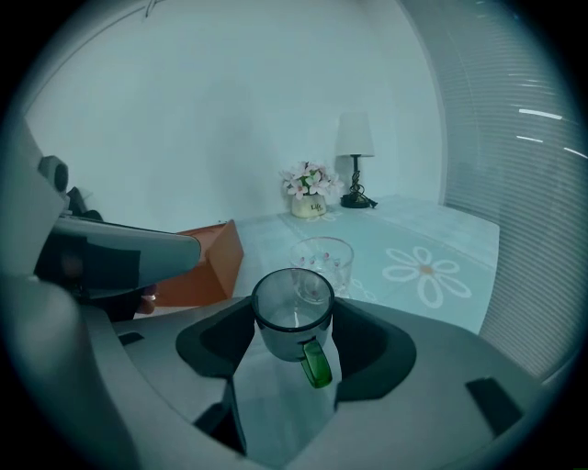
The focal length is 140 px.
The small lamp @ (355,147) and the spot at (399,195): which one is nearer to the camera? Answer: The small lamp @ (355,147)
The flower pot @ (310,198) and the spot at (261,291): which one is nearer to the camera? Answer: The spot at (261,291)
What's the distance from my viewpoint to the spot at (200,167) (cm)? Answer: 40.6 centimeters
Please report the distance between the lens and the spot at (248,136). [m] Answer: 0.419 meters
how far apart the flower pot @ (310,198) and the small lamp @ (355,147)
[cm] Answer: 26.4 centimeters
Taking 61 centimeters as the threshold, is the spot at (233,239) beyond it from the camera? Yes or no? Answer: No
